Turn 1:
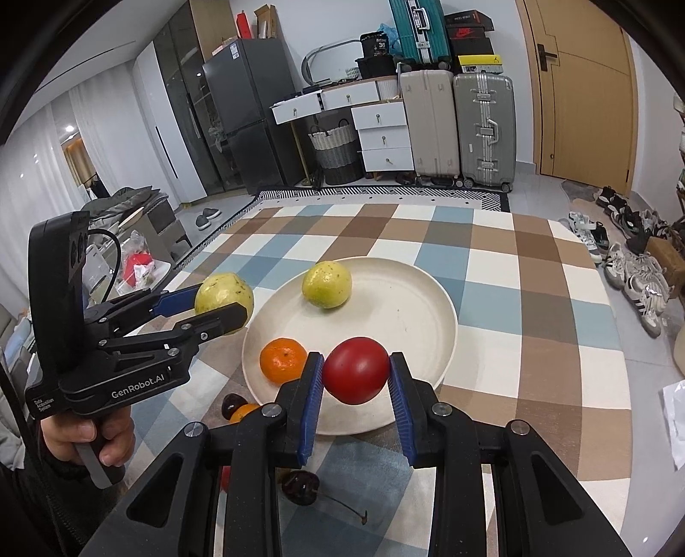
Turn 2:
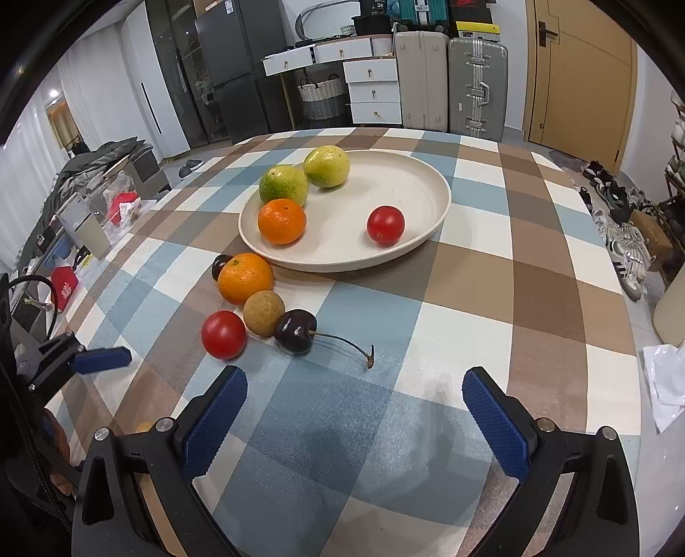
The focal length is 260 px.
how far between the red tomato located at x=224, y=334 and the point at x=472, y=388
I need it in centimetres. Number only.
14.0
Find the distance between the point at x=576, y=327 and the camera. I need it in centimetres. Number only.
14.2
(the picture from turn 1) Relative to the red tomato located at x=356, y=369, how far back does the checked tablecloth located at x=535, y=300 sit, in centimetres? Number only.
12.2
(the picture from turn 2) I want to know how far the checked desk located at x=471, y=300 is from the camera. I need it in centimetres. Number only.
16.9
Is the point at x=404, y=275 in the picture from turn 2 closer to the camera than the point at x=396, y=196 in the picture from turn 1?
Yes
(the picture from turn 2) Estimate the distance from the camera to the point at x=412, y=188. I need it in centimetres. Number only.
25.3
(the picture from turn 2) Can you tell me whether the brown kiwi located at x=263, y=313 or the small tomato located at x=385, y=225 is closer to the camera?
brown kiwi
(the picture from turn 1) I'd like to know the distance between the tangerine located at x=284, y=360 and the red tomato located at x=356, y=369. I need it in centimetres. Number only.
11.2
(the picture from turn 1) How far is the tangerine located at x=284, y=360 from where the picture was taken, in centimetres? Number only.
20.3
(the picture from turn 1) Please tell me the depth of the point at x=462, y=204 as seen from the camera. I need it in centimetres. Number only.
127.2
